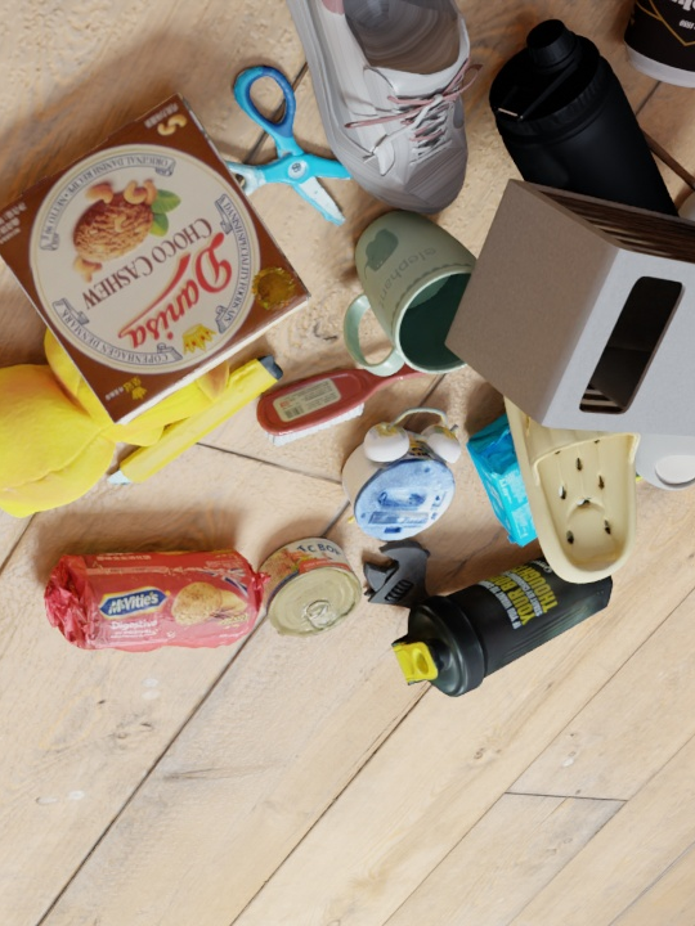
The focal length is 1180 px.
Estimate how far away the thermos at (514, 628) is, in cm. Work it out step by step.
Edge pixels: (434, 687), (609, 577)
Real size across the line of sight ≈ 19.7 cm
Size in the image = sqrt((609 - 434)^2 + (687 - 577)^2) = 207 px
Distance from the camera = focal length * real size / size in the image = 1180 * 19.7 / 207 = 112.3 cm
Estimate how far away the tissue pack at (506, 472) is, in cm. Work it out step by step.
Edge pixels: (488, 423), (522, 547)
Real size across the line of sight ≈ 11.3 cm
Size in the image = sqrt((522 - 488)^2 + (547 - 423)^2) = 129 px
Distance from the camera = focal length * real size / size in the image = 1180 * 11.3 / 129 = 103.4 cm
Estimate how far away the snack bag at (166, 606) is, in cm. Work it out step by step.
Edge pixels: (45, 603), (264, 598)
Real size across the line of sight ≈ 17.6 cm
Size in the image = sqrt((264 - 45)^2 + (603 - 598)^2) = 219 px
Distance from the camera = focal length * real size / size in the image = 1180 * 17.6 / 219 = 94.8 cm
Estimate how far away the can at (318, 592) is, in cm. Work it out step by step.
Edge pixels: (264, 586), (362, 586)
Real size across the line of sight ≈ 8.6 cm
Size in the image = 362 - 264 = 98 px
Distance from the camera = focal length * real size / size in the image = 1180 * 8.6 / 98 = 103.6 cm
